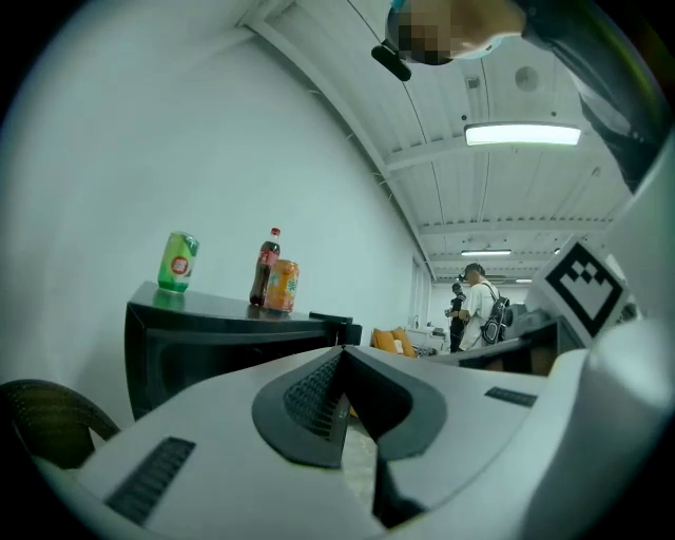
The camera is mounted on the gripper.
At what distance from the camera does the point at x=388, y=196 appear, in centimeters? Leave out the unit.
206

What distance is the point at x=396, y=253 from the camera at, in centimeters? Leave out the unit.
224

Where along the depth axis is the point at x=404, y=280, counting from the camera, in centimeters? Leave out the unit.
258

